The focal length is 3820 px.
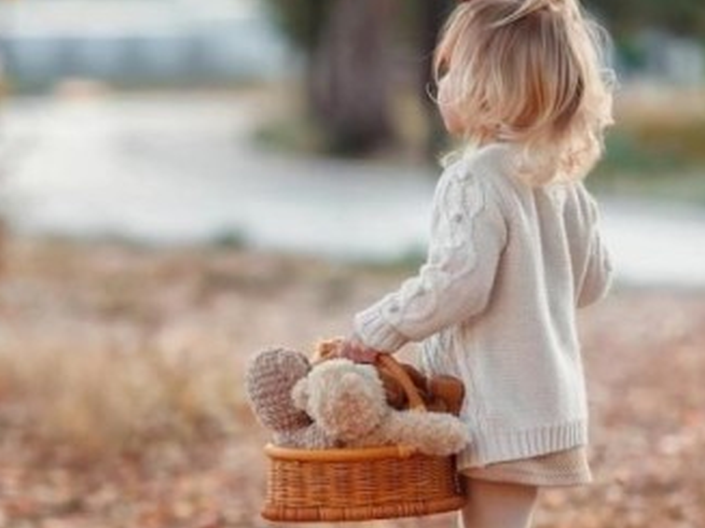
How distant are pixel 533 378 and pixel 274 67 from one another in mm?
65043

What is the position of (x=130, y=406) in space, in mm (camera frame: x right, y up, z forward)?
(-849, -544, 14571)

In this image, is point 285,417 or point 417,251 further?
point 417,251

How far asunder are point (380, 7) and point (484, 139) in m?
29.4

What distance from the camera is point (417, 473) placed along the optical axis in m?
7.77

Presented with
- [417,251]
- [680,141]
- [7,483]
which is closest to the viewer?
[7,483]

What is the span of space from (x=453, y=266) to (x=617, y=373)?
9076 millimetres

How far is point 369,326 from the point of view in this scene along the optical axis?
7.75m

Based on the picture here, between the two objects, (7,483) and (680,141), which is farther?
(680,141)

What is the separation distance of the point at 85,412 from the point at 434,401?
6698mm

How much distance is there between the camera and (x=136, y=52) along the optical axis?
7317 centimetres

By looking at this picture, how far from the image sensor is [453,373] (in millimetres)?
7948

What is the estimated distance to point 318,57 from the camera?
134 feet

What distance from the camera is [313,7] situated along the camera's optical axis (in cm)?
3958

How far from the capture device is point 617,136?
34525mm

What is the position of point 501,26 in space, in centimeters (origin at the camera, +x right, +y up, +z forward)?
(30, 48, 772)

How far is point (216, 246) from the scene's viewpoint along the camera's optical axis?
81.4ft

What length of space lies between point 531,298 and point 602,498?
5003 mm

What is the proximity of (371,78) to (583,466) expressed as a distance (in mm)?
29752

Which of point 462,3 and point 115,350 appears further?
point 115,350

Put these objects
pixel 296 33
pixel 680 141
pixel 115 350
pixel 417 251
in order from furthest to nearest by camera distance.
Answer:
pixel 296 33 → pixel 680 141 → pixel 417 251 → pixel 115 350

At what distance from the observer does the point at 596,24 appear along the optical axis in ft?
26.3

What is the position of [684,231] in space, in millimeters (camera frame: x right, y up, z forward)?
(2215, 216, 25519)
